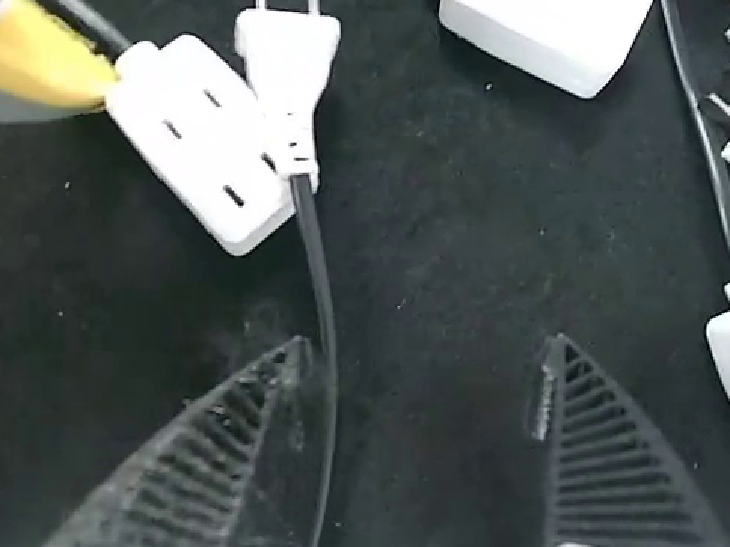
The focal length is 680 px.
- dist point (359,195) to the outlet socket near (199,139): 45 millimetres.
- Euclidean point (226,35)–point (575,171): 102 millimetres.
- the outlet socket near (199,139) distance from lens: 165 millimetres.
